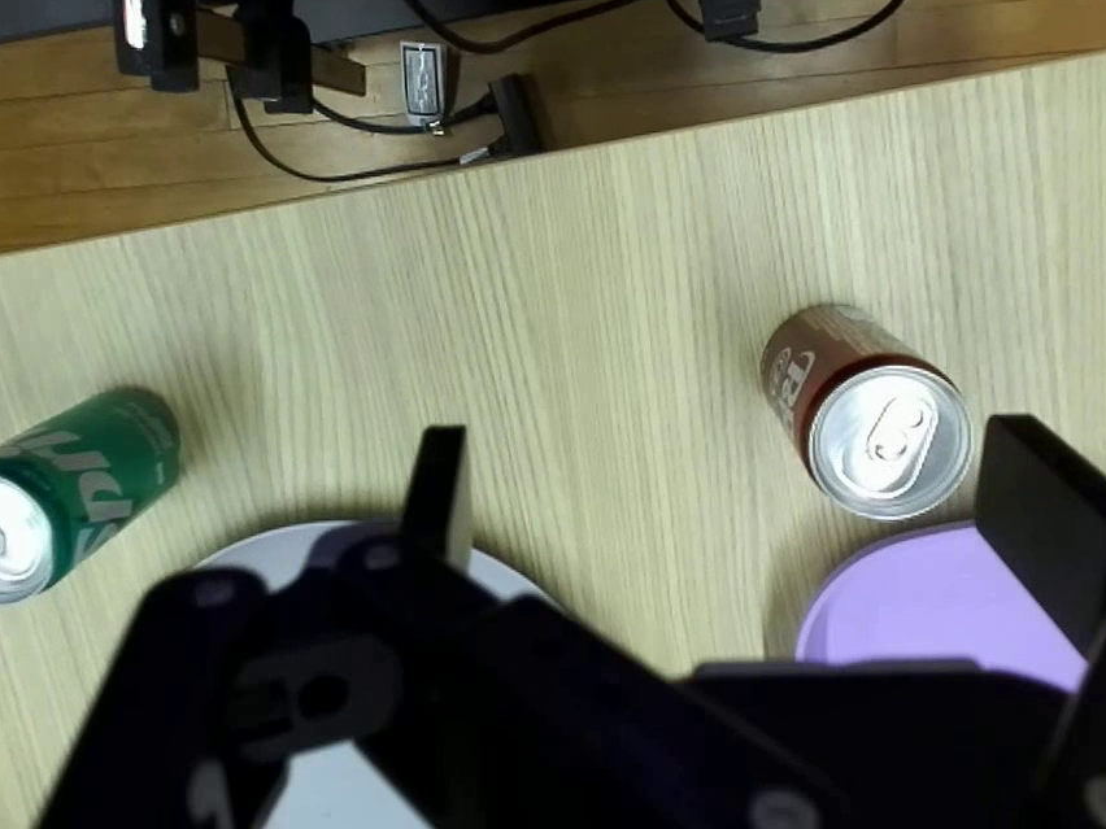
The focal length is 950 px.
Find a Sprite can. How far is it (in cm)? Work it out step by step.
Location: (52, 500)
Edges: (22, 433), (86, 557)
Size in pixels = sqrt((86 - 22)^2 + (557 - 433)^2) = 140 px
Actual size ≈ 5.6 cm
Depth = focal length * actual size / size in pixels = 950 * 5.6 / 140 = 38.0 cm
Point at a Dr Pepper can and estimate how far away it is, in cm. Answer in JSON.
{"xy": [857, 414], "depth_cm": 32.3}
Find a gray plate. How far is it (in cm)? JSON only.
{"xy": [330, 790], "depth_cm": 48.3}
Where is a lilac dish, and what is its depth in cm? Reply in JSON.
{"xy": [922, 610], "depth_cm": 44.0}
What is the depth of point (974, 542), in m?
0.431
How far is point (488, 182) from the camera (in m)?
0.418
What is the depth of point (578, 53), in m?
1.175
